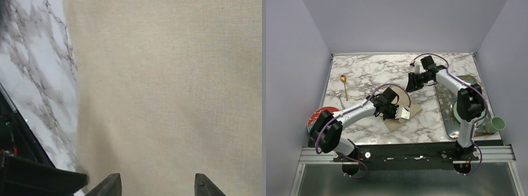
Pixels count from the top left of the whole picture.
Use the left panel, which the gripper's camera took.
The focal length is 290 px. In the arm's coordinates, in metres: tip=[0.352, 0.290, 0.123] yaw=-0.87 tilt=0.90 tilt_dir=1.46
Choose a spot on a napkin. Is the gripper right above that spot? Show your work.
Napkin: pixel (181, 74)
Going straight down, the gripper lands at: (248, 139)
Gap right in the image ≈ -0.064 m
Gap up in the image ≈ 0.048 m
Image right, in the arm's axes = (cos(yaw), sin(yaw)) = (cos(-0.87), sin(-0.87)) = (0.645, -0.764)
Image up, in the arm's axes = (-sin(yaw), cos(yaw)) = (0.764, 0.645)
Move = gap right × image right + gap up × image up = -0.064 × (0.645, -0.764) + 0.048 × (0.764, 0.645) = (-0.005, 0.080) m
Goal = tip + move = (0.352, 0.290) + (-0.005, 0.080) = (0.347, 0.370) m
Length of the move = √((-0.005)² + 0.080²) = 0.080 m
Lined up (within 0.02 m)? 0.080 ≥ 0.02, so no
